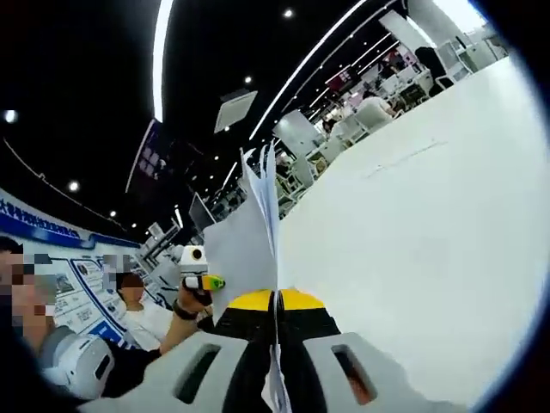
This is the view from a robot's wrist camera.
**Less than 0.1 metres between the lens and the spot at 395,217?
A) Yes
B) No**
B

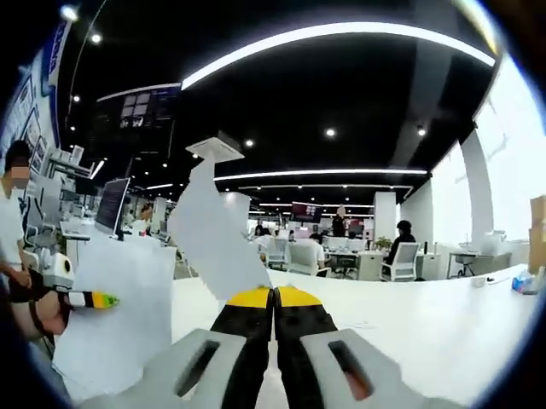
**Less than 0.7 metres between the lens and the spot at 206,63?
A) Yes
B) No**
B

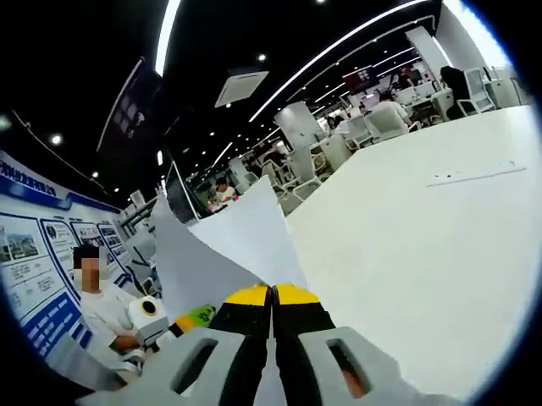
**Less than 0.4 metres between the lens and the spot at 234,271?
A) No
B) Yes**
B

